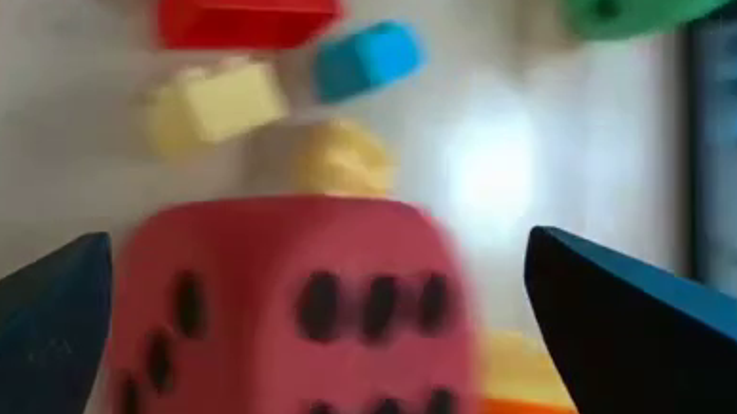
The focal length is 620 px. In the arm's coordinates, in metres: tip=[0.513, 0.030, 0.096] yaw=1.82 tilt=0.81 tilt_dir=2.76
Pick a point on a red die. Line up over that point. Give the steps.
Red die: at (289, 325)
Where the gripper would land: (240, 278)
Gap right in the picture ≈ 0.009 m
Gap up in the picture ≈ -0.010 m
Picture right, in the arm's axes = (cos(yaw), sin(yaw)) = (cos(1.82), sin(1.82)) = (-0.247, 0.969)
Picture up, in the arm's axes = (-sin(yaw), cos(yaw)) = (-0.969, -0.247)
Move = gap right × picture right + gap up × picture up = 0.009 × (-0.247, 0.969) + (-0.010) × (-0.969, -0.247) = (0.007, 0.011) m
New position = tip + move = (0.513, 0.030) + (0.007, 0.011) = (0.520, 0.041) m
Length of the move = √(0.007² + 0.011²) = 0.013 m
Lined up already (within 0.02 m)? 0.013 < 0.02, so yes
